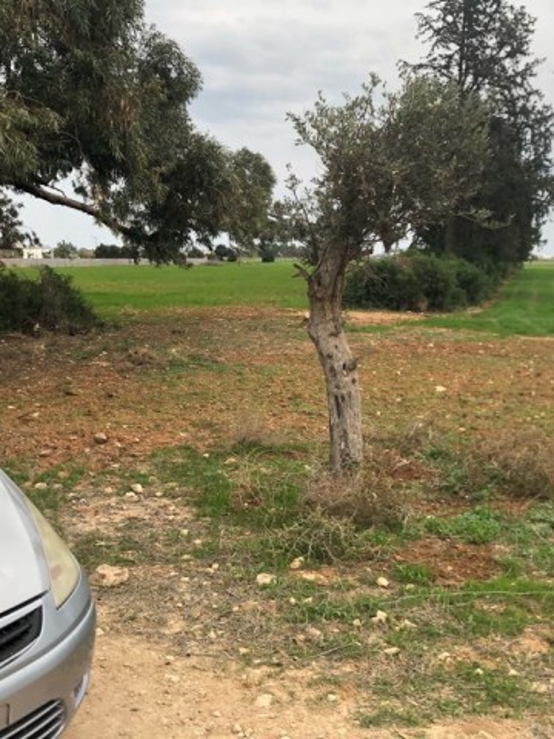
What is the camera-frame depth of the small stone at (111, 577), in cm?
473.0
